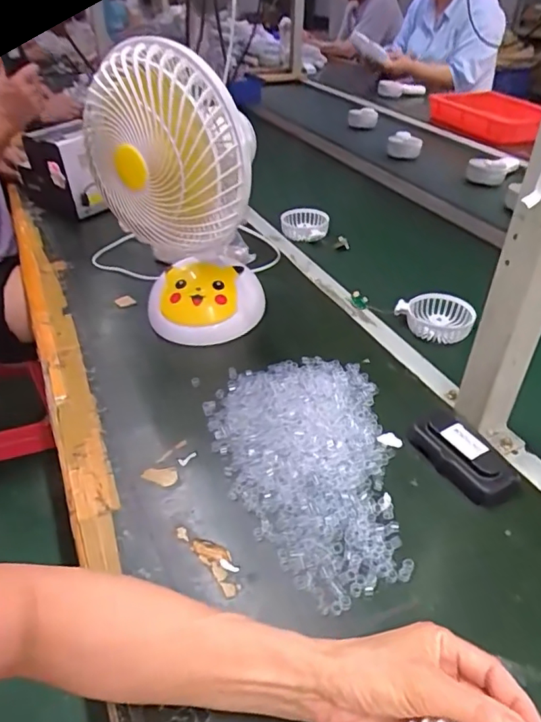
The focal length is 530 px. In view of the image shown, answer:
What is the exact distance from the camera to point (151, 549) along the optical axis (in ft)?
1.484

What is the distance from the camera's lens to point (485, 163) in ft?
3.945

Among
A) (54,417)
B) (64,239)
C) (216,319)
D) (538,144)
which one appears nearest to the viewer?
(538,144)

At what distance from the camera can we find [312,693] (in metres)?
0.319

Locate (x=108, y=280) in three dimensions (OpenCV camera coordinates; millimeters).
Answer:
(-252, -124, 824)

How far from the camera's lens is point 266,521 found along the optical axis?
0.466 metres

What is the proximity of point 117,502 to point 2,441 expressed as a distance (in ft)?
3.048

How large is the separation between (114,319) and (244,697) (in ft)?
1.731

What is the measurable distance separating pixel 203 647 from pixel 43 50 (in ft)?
7.774

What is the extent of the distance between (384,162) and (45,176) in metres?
0.866

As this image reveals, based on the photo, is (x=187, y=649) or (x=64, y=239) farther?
(x=64, y=239)

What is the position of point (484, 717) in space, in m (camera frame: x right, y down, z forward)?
(0.118, 0.196, 0.292)

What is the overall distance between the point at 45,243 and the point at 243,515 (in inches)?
27.40

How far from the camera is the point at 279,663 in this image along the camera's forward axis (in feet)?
1.069

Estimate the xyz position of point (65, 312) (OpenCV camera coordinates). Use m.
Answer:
(-0.288, -0.068, 0.744)

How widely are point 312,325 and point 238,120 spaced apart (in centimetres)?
26.1

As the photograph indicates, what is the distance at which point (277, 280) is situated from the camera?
2.599ft

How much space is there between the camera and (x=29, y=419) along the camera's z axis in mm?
1301

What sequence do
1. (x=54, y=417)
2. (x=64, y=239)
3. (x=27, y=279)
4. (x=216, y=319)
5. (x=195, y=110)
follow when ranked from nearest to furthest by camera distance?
1. (x=195, y=110)
2. (x=54, y=417)
3. (x=216, y=319)
4. (x=27, y=279)
5. (x=64, y=239)

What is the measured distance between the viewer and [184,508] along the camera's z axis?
1.577ft

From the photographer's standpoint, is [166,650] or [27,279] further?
[27,279]

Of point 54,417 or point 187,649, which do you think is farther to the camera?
point 54,417

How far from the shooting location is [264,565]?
0.438 metres
